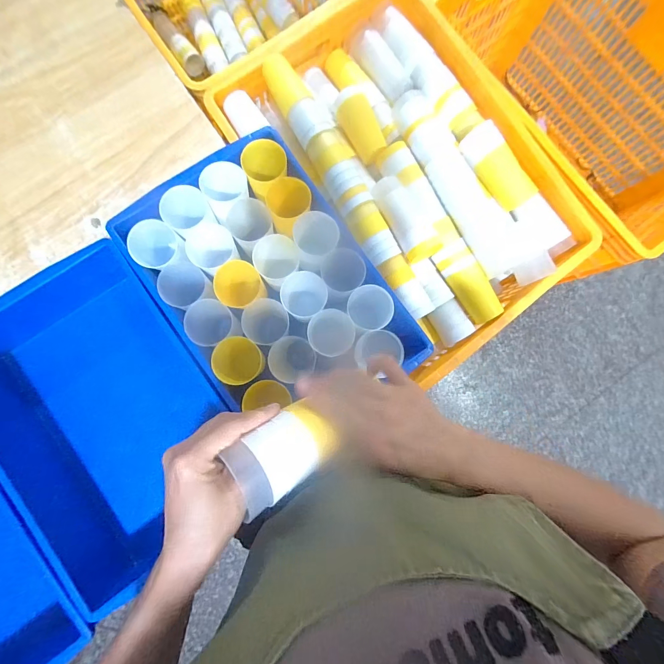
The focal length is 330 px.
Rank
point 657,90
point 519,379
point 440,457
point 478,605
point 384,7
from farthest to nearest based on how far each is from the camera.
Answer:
point 519,379 → point 657,90 → point 384,7 → point 440,457 → point 478,605

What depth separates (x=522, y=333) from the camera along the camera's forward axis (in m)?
1.345

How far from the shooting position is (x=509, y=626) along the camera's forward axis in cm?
17.1

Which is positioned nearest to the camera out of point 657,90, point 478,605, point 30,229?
point 478,605

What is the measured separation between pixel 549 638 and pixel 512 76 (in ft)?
4.194

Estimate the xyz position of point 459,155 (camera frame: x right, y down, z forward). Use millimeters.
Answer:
(227, -316, 594)

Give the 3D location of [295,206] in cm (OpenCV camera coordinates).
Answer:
(-5.6, -19.4, 51.4)

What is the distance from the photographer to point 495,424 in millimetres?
1289

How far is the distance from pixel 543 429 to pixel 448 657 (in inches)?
54.51

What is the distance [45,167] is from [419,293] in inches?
25.67

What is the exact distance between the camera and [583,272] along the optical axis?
73.4cm

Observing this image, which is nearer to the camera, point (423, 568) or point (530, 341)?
point (423, 568)

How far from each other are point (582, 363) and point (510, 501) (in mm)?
1408

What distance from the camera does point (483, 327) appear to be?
59.3 centimetres

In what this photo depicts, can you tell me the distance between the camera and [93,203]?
546 mm

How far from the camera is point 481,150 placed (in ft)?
1.919

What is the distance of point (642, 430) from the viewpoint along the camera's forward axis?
4.306ft

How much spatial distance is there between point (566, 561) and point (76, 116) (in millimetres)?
823

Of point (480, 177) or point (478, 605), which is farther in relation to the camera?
point (480, 177)

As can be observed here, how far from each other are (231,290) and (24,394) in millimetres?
345

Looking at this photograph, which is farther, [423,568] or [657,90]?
[657,90]

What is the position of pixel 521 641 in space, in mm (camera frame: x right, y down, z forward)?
(94, 154, 165)

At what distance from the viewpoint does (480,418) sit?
4.254 ft
